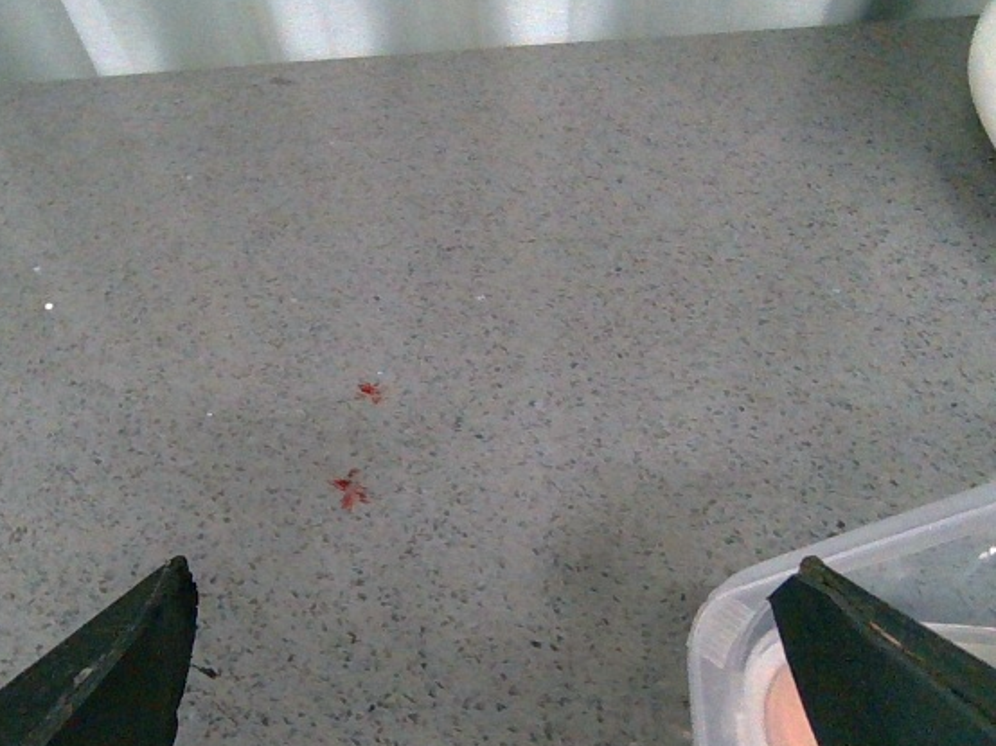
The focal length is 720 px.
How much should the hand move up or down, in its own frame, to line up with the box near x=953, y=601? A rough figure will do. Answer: down by 9 cm
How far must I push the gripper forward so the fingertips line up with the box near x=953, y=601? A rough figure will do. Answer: 9 cm
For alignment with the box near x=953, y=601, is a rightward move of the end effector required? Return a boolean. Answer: true
